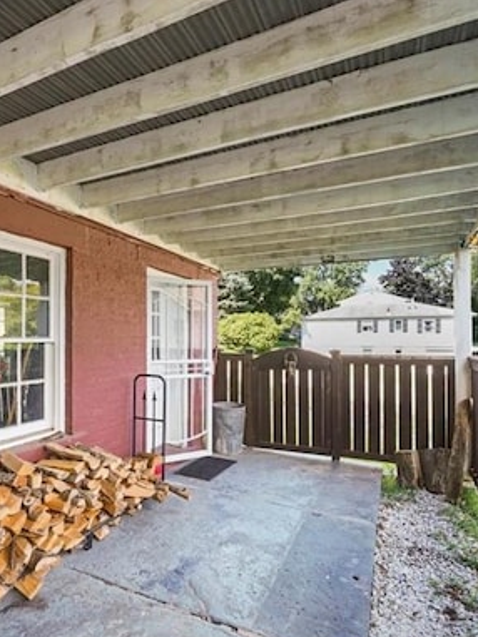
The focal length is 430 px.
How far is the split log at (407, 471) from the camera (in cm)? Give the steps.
Opposite edges: (407, 449), (410, 489)
Physical span ≈ 40.8 cm
Apparent span = √((410 − 407)² + (489 − 449)²) = 40 px
Distance = focal length × physical span / apparent span = 430 × 40.8 / 40 = 438.6 cm
